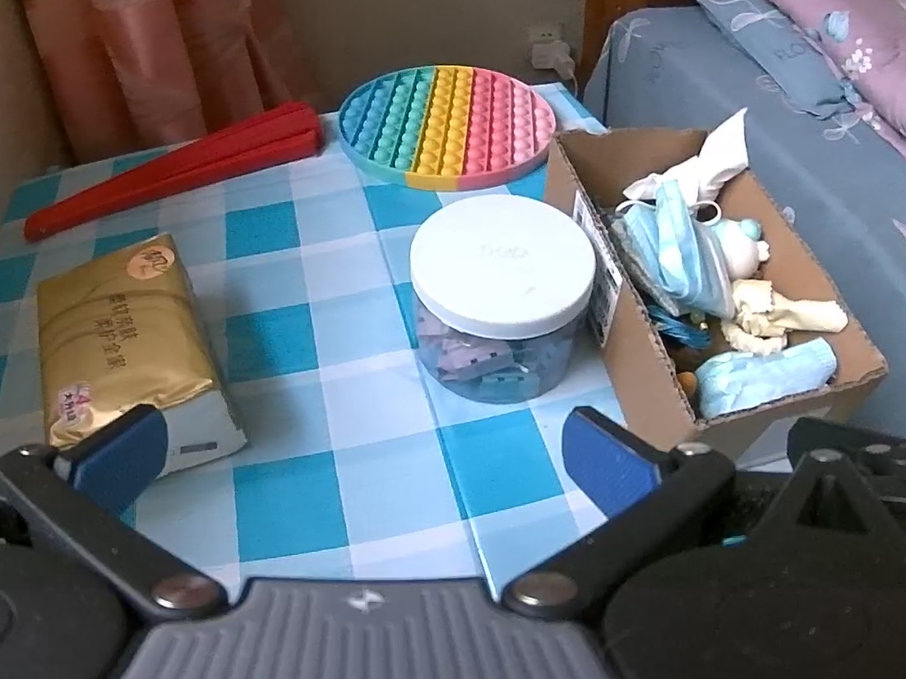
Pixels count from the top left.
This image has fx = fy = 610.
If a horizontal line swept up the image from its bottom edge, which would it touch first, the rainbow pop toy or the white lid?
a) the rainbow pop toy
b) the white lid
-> b
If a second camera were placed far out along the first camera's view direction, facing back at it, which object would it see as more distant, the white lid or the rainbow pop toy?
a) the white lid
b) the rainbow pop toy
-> a
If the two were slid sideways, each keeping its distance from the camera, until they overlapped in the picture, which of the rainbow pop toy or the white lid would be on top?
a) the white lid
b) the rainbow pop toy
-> a
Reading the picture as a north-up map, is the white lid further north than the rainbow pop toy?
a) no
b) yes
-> a
